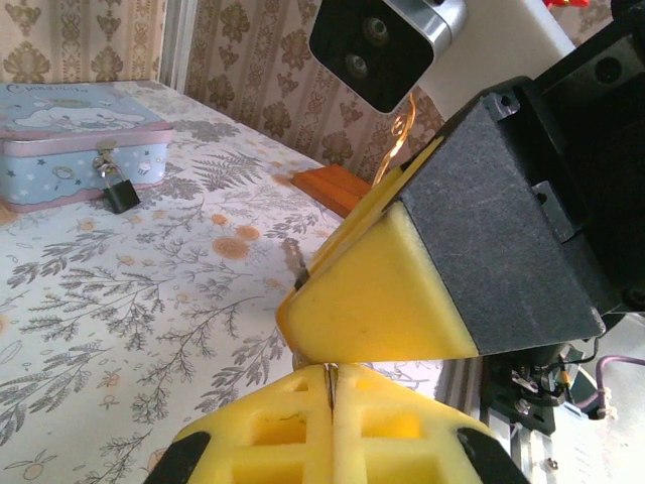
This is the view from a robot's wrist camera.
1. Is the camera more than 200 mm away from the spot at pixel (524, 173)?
no
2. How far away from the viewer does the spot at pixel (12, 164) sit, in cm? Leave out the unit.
34.1
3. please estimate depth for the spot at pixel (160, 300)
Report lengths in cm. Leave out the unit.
34.0
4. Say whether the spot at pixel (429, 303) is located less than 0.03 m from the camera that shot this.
no
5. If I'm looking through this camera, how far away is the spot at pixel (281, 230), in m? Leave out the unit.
0.499
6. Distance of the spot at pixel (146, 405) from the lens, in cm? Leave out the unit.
26.3
